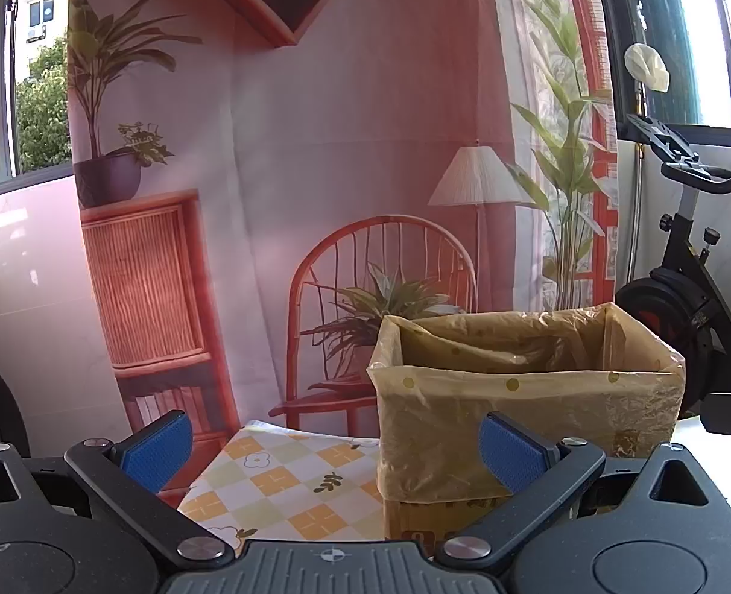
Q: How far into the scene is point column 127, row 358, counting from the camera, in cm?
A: 70.9cm
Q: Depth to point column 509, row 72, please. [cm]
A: 86.0cm
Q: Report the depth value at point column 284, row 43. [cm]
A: 68.9cm
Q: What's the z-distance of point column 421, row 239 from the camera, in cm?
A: 87.5cm
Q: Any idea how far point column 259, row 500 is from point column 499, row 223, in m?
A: 0.724m
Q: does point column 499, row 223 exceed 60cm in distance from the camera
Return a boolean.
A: true
